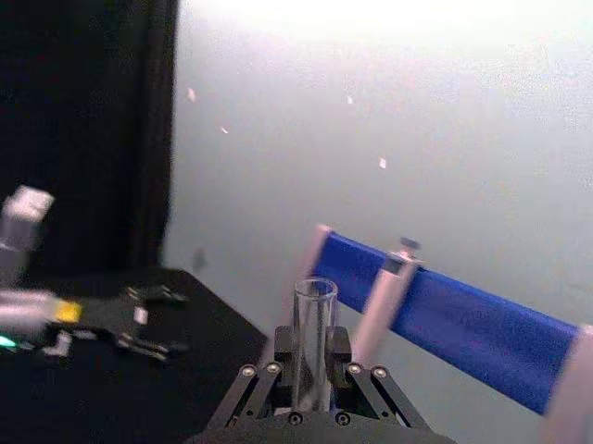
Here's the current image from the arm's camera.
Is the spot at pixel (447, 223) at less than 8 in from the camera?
nope
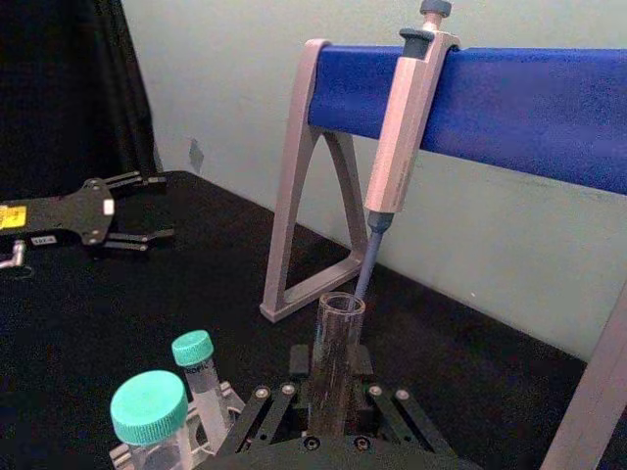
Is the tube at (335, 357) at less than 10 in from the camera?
yep
